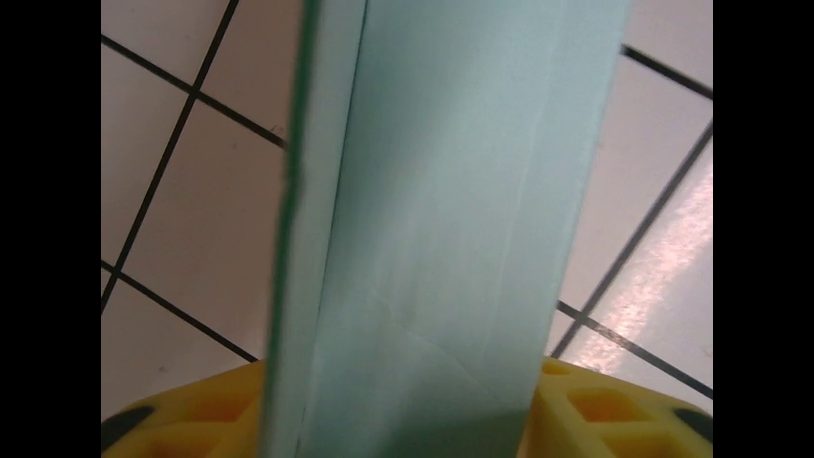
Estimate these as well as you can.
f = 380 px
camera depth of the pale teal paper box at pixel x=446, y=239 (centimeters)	6.3
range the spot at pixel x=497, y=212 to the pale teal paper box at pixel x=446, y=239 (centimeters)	0.9
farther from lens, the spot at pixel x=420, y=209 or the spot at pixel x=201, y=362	spot at pixel x=201, y=362
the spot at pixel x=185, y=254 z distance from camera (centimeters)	18.3
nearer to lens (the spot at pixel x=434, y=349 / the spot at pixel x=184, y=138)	spot at pixel x=434, y=349
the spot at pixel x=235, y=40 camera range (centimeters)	16.8
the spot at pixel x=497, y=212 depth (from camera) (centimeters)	6.2
